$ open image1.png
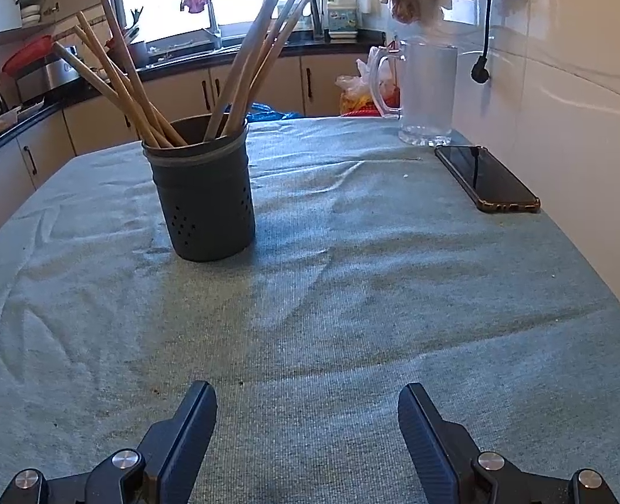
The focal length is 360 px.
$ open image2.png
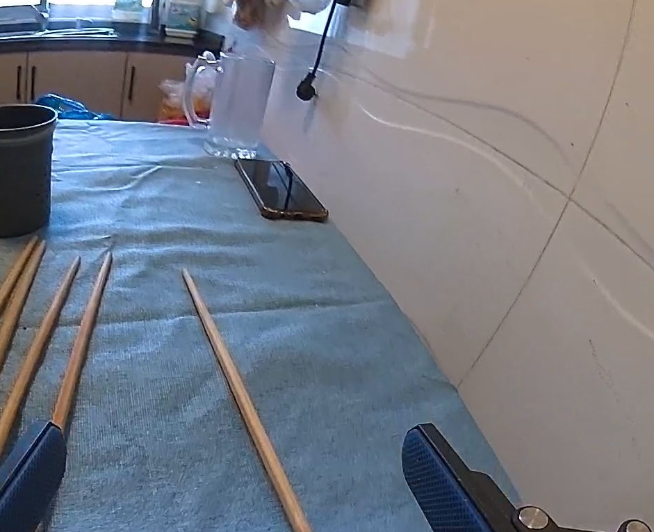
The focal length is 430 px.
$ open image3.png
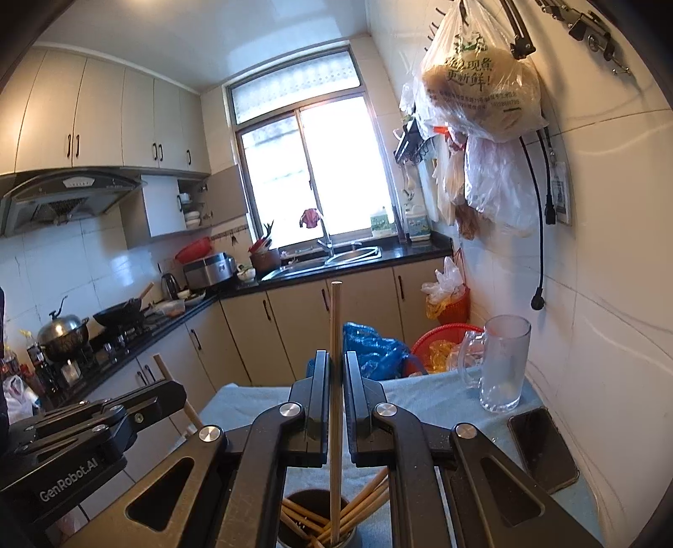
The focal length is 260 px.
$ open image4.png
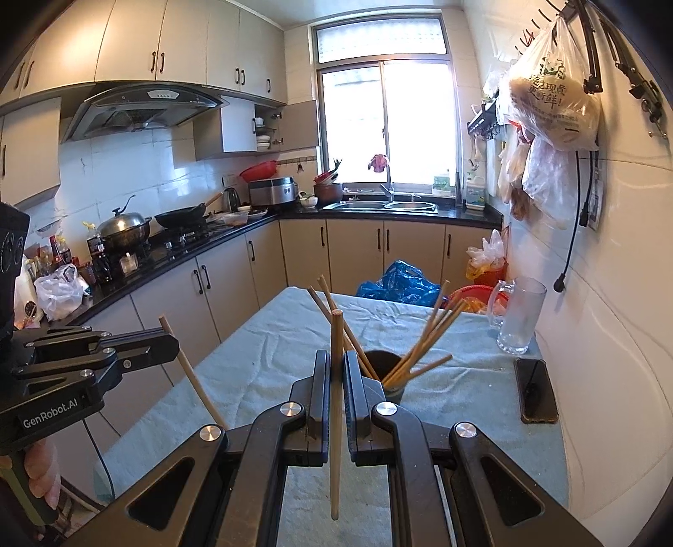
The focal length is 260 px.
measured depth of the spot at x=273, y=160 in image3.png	75.5 in
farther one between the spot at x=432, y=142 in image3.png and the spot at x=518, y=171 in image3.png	the spot at x=432, y=142 in image3.png
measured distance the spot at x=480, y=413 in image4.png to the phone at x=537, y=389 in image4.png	5.4 in
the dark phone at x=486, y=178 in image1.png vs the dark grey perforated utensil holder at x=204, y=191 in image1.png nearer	the dark grey perforated utensil holder
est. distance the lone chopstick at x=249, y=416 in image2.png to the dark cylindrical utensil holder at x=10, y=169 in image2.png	10.4 in
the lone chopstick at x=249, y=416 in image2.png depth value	8.7 in
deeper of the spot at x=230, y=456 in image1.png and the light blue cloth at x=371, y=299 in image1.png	the light blue cloth at x=371, y=299 in image1.png
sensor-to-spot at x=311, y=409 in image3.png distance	3.2 in
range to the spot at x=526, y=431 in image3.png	10.6 in
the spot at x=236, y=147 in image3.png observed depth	72.6 in
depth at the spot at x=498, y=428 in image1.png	6.2 in
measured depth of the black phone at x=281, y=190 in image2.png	20.3 in
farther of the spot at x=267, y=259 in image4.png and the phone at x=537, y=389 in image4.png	the spot at x=267, y=259 in image4.png
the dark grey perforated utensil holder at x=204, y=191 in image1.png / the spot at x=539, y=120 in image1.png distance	21.2 in
